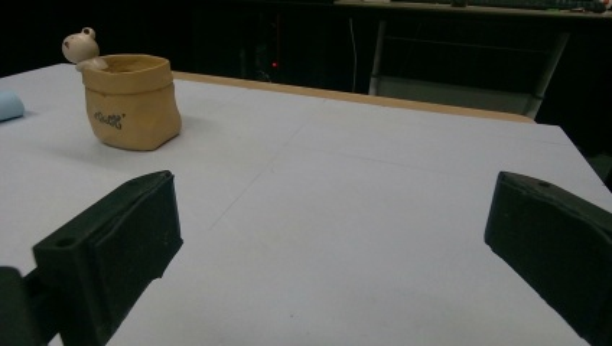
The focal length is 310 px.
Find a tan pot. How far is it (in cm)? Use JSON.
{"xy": [132, 101], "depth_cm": 27.4}
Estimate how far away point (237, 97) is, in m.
0.44
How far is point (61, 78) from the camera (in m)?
0.50
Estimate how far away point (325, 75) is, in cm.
176.1
